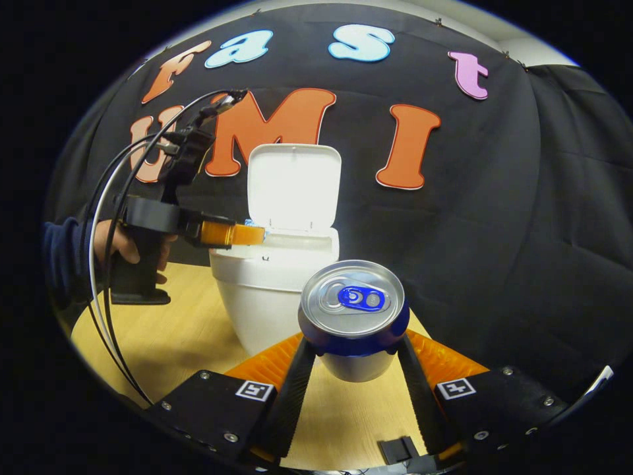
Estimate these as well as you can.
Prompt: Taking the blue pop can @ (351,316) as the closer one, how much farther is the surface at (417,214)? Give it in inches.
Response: The gap is 20.4 inches.

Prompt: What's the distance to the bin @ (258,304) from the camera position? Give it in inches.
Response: I'd estimate 11.3 inches.

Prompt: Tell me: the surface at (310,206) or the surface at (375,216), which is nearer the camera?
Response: The nearer one is the surface at (310,206).

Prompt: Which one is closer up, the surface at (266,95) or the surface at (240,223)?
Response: the surface at (266,95)

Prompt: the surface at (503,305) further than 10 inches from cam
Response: Yep

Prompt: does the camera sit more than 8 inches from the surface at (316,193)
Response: Yep

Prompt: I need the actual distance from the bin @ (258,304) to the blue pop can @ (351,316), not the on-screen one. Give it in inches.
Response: Somewhere around 8.9 inches.

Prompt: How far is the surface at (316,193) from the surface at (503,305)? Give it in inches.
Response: Roughly 28.5 inches in a straight line.

